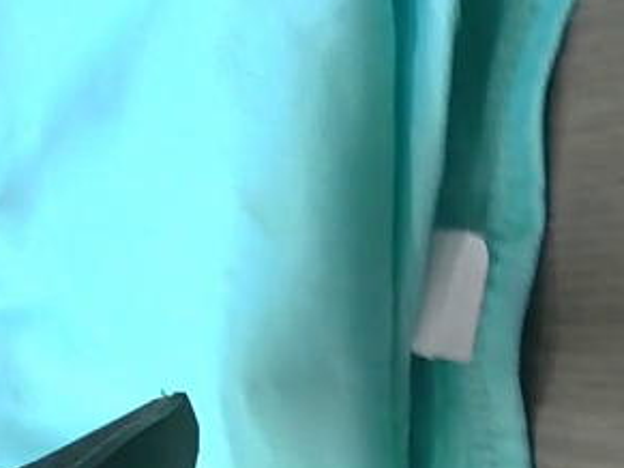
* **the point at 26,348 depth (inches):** 9.3
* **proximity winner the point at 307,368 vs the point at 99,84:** point at 307,368
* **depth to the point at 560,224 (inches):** 6.1
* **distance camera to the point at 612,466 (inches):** 6.0
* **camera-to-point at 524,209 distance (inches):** 6.3
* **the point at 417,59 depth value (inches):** 5.8
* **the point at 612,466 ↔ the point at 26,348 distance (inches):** 6.2
